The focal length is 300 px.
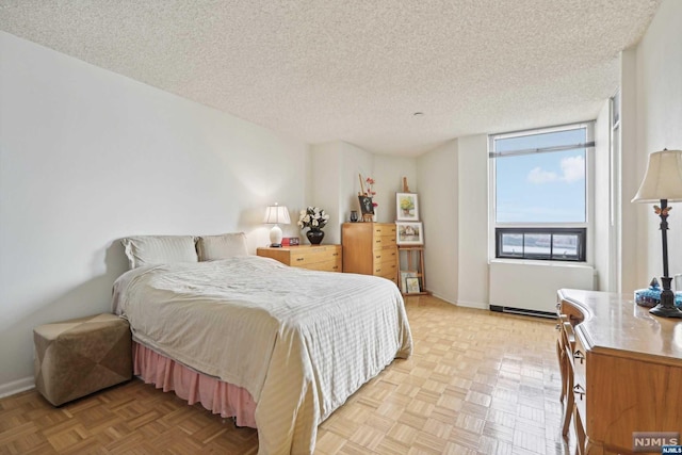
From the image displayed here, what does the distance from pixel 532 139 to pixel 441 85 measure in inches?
86.4

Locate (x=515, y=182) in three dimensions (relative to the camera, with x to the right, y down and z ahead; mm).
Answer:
(2477, -636, 4285)

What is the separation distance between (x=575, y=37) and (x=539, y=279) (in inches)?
111

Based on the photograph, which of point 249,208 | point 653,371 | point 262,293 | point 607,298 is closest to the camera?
point 653,371

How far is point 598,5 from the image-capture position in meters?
1.79

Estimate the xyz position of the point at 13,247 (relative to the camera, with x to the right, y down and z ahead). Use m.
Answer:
(-2.33, 0.14, 2.14)

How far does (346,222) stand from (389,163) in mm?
1565

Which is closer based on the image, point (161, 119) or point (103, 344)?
point (103, 344)

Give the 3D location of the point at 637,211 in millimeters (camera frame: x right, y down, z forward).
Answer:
(2218, -119, 2252)

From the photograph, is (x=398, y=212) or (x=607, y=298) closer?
(x=607, y=298)

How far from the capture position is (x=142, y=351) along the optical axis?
7.47 ft

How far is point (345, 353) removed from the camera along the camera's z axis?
6.34 ft

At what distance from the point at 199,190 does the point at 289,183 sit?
1430 millimetres

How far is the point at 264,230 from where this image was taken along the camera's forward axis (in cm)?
412

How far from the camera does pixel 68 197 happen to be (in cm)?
240

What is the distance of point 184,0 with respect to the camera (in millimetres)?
1780

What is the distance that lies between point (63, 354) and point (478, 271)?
14.9 ft

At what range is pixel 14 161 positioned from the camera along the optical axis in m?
2.15

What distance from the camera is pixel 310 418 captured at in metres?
1.52

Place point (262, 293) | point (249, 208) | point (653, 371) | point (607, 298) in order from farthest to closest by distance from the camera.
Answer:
point (249, 208) > point (262, 293) > point (607, 298) > point (653, 371)

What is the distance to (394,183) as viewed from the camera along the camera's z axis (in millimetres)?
5578

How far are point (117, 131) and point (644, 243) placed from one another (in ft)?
14.0

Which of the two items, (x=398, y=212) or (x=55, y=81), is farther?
(x=398, y=212)
